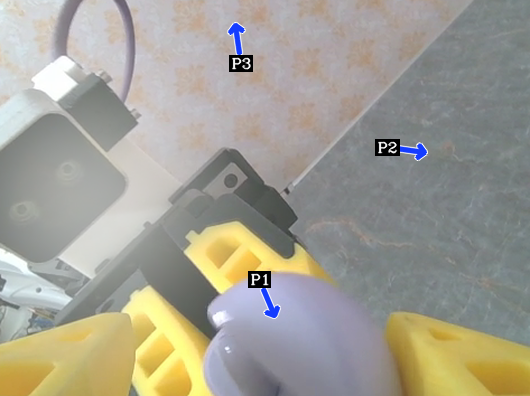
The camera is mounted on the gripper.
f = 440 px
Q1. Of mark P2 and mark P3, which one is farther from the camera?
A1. mark P3

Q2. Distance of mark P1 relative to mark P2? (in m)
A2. 0.506

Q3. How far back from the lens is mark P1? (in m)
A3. 0.088

